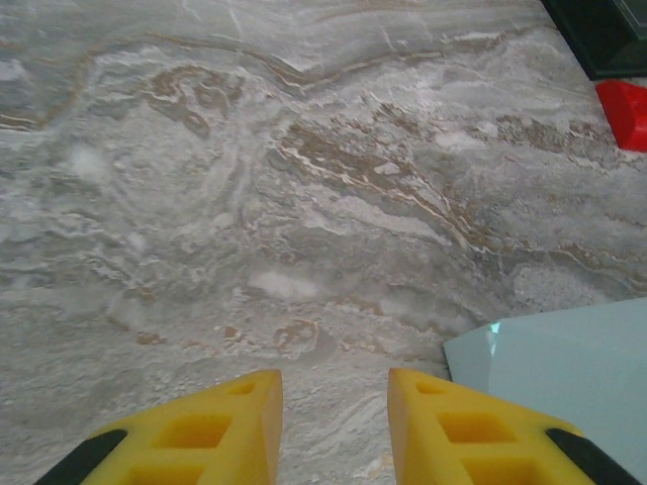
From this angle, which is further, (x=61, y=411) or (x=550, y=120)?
(x=550, y=120)

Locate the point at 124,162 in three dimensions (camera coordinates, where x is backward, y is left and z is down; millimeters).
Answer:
(-195, 101, -40)

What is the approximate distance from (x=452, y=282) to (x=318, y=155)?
0.344ft

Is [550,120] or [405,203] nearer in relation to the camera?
[405,203]

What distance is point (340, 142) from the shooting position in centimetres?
23.7

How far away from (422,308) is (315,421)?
0.079 meters

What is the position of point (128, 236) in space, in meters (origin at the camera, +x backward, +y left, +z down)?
(-0.182, 0.092, -0.003)

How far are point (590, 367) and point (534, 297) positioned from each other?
68mm

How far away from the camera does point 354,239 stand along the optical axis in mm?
215

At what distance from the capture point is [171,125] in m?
0.210

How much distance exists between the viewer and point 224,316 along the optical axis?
0.593 feet

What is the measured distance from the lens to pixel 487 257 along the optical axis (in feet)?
0.774

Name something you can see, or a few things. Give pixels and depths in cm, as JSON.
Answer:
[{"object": "small red block", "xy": [627, 111], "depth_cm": 30.9}, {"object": "box", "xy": [566, 354], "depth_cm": 17.0}]

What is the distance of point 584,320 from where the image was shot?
6.98 inches

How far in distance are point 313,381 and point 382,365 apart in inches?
1.39

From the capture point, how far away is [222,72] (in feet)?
0.763

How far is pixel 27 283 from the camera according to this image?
0.537 feet
